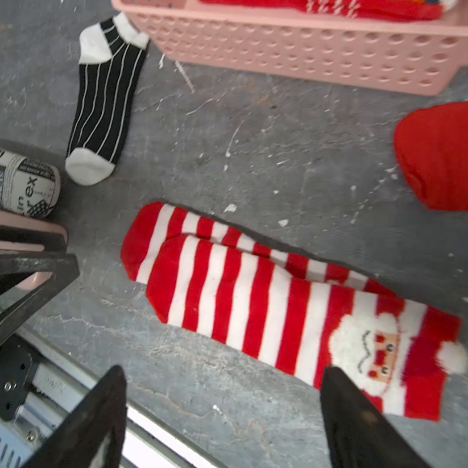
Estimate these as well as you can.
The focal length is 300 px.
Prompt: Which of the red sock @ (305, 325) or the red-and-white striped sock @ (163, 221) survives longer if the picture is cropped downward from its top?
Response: the red sock

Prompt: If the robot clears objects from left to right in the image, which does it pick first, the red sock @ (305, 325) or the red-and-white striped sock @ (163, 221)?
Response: the red-and-white striped sock

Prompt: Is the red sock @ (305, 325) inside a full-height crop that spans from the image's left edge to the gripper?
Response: no

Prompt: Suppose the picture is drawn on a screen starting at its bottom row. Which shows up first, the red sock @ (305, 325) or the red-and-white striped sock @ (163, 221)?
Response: the red sock

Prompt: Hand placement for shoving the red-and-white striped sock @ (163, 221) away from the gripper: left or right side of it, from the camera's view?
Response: right

